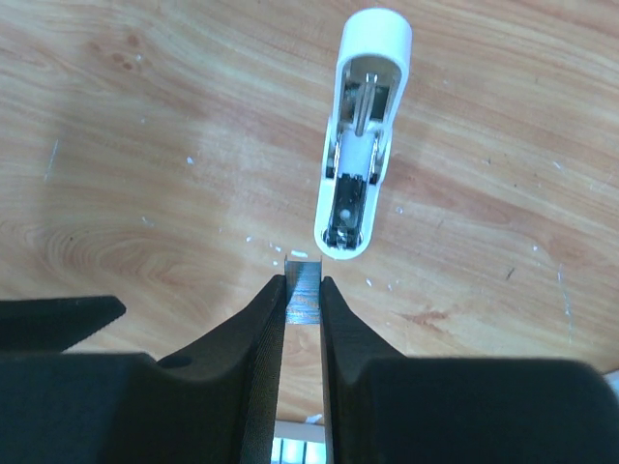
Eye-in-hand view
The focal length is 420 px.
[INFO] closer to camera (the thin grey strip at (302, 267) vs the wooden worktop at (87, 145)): thin grey strip
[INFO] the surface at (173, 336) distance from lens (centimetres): 23.1
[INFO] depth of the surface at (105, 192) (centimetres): 21.1
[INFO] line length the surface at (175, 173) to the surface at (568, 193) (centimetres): 18.8
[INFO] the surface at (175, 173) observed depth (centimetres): 20.5
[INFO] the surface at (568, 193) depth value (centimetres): 19.1
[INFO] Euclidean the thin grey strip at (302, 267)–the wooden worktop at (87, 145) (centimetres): 13.3
